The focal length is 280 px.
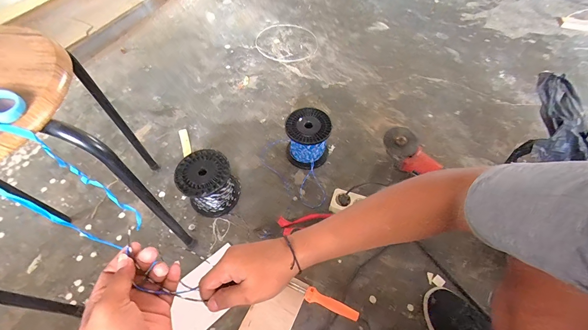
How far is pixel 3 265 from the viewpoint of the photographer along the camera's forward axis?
657mm

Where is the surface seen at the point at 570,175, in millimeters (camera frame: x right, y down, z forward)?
(237, 9, 241)

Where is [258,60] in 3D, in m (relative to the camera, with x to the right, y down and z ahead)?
(-0.134, -0.400, 1.072)

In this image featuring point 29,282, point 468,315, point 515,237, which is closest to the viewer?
point 515,237

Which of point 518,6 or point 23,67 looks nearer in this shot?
point 23,67

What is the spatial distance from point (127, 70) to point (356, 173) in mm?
907

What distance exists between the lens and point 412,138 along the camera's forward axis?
746mm

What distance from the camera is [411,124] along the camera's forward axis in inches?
34.54

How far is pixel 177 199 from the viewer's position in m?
0.747

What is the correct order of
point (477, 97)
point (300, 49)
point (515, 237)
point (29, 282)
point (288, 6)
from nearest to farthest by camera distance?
point (515, 237), point (29, 282), point (477, 97), point (300, 49), point (288, 6)

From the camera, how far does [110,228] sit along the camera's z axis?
0.719 metres

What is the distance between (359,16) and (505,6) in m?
0.704

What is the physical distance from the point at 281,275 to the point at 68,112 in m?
1.005

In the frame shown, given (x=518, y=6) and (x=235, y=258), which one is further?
(x=518, y=6)

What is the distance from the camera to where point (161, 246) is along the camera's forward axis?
0.658 meters

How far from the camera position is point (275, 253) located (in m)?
0.330

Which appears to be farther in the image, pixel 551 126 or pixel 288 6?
pixel 288 6

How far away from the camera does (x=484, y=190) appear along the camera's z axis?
0.970 feet

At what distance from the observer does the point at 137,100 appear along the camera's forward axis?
0.959m

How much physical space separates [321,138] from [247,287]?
0.457 m

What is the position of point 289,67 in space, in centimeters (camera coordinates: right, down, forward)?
(-1.7, -36.4, 104.4)

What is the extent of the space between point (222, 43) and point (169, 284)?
1033mm

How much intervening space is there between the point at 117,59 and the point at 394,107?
1.038 meters
